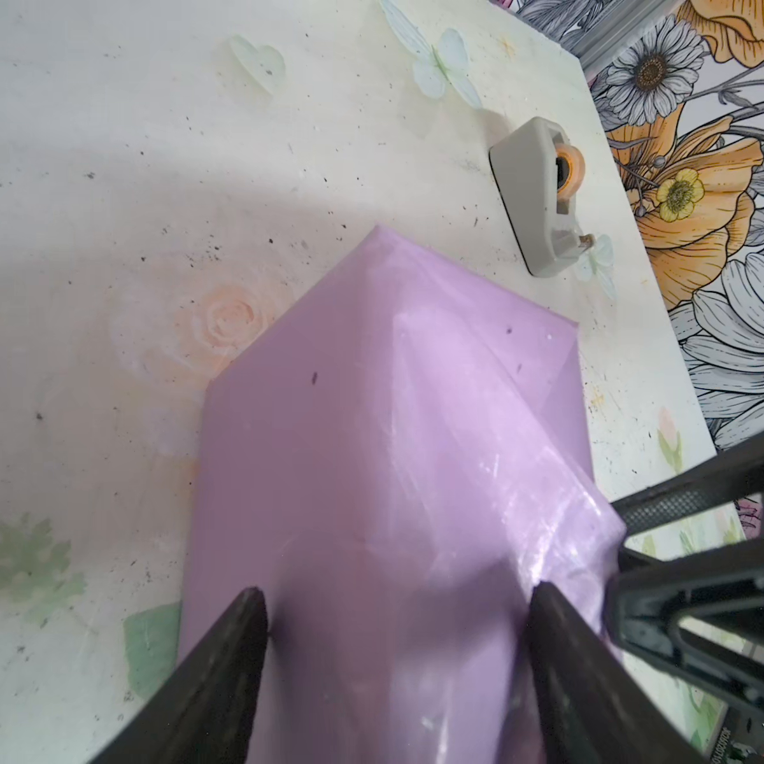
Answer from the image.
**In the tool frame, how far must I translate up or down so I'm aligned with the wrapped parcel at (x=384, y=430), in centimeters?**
Move 4 cm up.

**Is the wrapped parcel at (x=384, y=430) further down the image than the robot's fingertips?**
No.

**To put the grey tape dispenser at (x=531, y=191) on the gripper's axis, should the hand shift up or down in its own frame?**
It's up in the gripper's frame.

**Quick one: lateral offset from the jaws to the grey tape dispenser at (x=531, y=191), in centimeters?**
About 12 cm to the right.

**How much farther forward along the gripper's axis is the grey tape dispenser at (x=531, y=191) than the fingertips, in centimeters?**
33 cm forward.

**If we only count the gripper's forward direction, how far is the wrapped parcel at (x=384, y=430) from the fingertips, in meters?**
The wrapped parcel at (x=384, y=430) is 0.01 m ahead.

